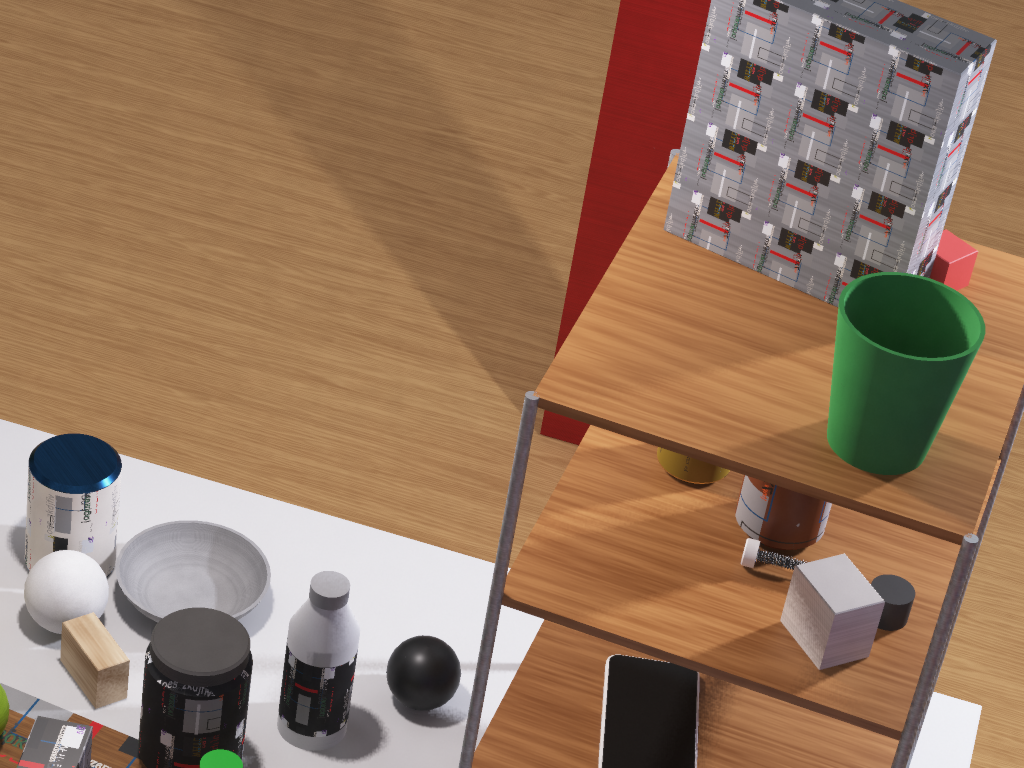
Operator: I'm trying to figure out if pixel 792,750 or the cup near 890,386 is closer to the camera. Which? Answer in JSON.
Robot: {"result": "cup near 890,386"}
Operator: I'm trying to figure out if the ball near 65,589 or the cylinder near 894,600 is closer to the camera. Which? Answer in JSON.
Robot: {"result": "cylinder"}
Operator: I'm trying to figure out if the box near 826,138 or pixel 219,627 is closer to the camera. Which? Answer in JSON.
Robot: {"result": "box near 826,138"}
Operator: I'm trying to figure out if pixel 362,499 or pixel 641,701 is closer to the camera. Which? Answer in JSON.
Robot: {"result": "pixel 641,701"}
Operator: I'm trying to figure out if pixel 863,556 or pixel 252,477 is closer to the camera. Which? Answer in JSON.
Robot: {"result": "pixel 863,556"}
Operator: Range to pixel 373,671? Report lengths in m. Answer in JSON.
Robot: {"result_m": 2.19}
